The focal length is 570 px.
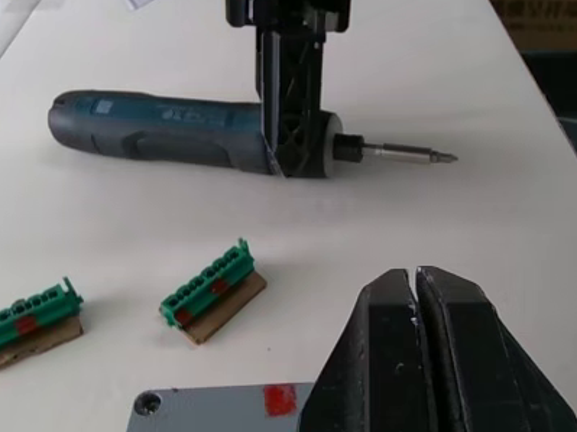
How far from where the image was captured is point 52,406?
9.51 inches

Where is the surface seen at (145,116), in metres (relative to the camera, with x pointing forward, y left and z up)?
(0.333, 0.079, 0.055)

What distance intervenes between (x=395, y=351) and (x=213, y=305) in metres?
0.20

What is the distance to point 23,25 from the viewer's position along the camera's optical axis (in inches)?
20.92

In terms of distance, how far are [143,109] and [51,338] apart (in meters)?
0.14

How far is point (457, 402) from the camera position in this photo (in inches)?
2.37

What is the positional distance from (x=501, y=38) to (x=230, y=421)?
1.189 ft

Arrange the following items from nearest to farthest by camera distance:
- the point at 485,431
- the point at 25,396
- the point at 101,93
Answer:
the point at 485,431 → the point at 25,396 → the point at 101,93

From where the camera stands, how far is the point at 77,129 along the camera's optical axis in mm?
345

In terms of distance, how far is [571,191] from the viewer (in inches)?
11.54

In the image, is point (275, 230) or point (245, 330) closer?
point (245, 330)

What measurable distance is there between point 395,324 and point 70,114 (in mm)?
318

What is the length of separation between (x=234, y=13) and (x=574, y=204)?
19.6 centimetres

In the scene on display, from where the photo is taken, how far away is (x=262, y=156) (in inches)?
12.31

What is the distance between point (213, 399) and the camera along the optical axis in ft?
0.56

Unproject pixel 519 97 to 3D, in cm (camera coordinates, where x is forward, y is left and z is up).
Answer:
(35.8, -15.0, 7.7)

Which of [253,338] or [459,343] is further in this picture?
[253,338]

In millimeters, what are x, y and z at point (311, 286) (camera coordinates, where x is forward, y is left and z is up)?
(270, -11, -34)

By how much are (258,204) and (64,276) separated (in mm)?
103

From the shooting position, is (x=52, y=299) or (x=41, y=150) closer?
(x=52, y=299)

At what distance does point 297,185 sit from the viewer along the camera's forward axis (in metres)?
0.32

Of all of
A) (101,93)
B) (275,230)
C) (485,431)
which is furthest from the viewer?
(101,93)

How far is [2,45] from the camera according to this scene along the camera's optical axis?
500 millimetres
